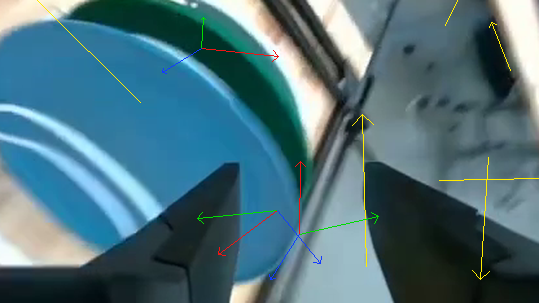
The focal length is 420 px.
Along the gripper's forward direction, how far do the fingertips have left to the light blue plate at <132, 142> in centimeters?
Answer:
The light blue plate at <132, 142>: 15.8 cm.
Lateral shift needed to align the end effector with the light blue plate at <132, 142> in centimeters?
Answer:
I'd say 9.8 cm left.
